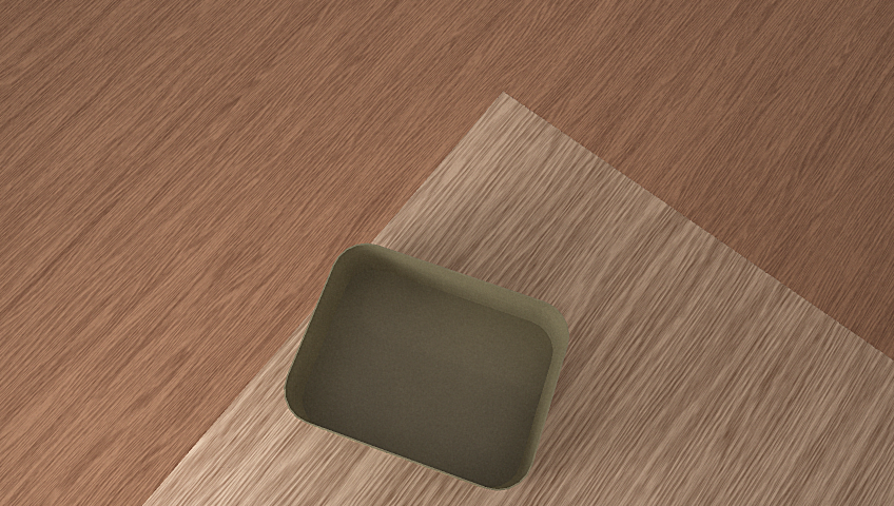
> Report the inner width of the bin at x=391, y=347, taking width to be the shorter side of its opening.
8.1 inches
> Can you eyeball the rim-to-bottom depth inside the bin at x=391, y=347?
4.0 inches
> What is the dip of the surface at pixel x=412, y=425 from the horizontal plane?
0 deg
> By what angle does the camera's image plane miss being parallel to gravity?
72 deg
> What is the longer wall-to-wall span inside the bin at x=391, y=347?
10.7 inches
